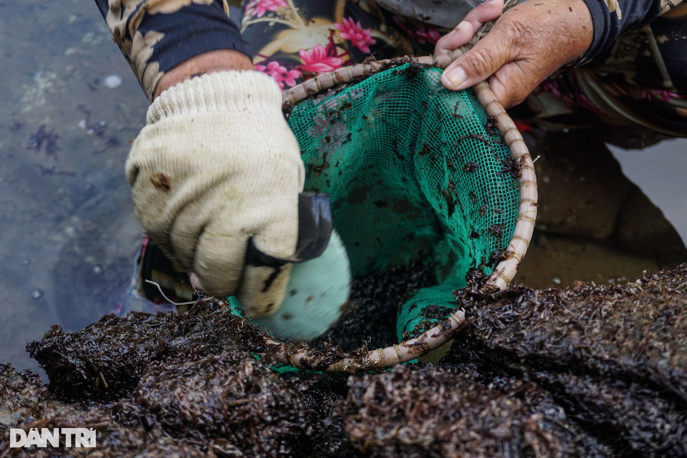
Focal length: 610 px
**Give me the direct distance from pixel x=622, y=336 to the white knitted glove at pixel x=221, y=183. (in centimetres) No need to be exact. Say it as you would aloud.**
Twenty-two centimetres

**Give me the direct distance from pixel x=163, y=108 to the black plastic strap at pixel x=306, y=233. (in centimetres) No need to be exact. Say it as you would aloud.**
Eleven centimetres

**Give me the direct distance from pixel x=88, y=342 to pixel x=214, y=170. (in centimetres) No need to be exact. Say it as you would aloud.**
Thirteen centimetres

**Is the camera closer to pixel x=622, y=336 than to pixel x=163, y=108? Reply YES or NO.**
YES

